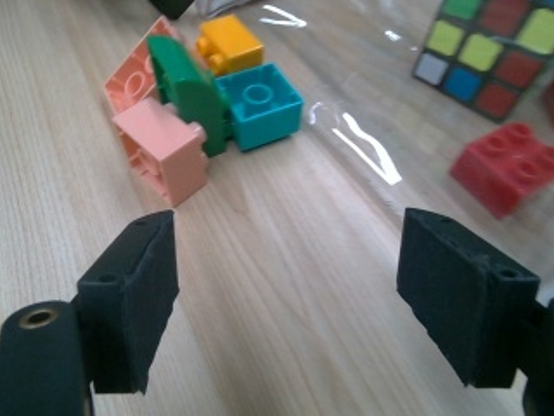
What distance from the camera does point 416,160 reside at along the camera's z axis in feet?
0.611

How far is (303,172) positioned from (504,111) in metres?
0.111

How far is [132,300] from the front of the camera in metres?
0.066

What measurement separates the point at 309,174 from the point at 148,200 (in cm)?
7.4

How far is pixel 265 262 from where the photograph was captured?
152mm

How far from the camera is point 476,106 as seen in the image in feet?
0.672

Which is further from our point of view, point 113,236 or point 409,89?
point 409,89

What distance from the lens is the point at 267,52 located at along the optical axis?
0.736 feet

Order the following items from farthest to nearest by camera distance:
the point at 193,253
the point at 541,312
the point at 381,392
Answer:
the point at 193,253 > the point at 381,392 > the point at 541,312

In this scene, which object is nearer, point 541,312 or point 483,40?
point 541,312

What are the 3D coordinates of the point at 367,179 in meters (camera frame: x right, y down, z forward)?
(0.042, -0.013, 0.178)

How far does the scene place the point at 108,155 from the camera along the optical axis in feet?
0.575

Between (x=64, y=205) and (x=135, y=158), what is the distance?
0.037 m

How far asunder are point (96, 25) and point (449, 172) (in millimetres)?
223

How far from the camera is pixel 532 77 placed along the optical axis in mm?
180

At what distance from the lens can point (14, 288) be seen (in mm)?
137

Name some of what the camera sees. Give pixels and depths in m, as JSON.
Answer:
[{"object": "pink brick", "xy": [160, 148], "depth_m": 0.138}, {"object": "orange brick", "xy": [231, 42], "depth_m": 0.178}, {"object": "teal studded cube", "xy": [262, 104], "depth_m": 0.170}]

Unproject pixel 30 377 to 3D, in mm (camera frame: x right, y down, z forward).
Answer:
(-34, 23, 49)
